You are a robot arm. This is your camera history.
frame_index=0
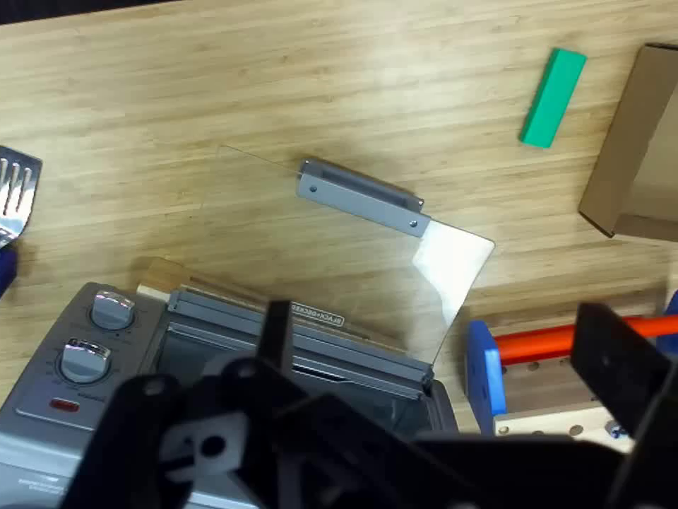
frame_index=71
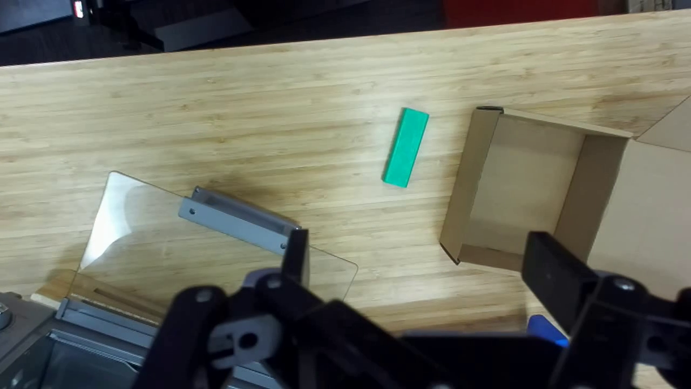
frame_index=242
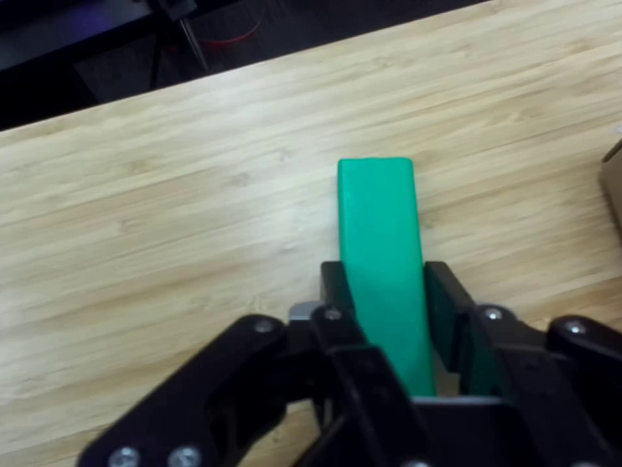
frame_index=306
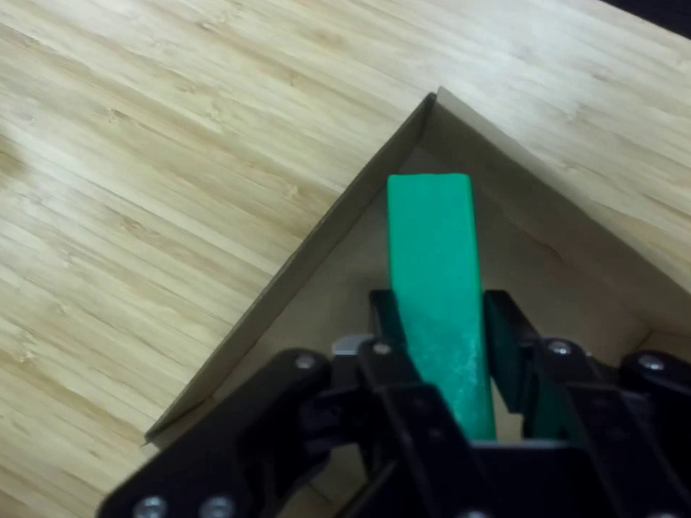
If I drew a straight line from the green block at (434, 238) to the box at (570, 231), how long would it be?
roughly 8.3 centimetres
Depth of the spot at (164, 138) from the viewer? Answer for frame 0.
Somewhere near 52.6 centimetres.
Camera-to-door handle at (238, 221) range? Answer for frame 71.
Close to 43.4 centimetres.
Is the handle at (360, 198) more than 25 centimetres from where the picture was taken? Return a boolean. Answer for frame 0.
True
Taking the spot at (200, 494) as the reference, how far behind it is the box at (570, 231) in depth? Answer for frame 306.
The box at (570, 231) sits 13.9 centimetres further back.
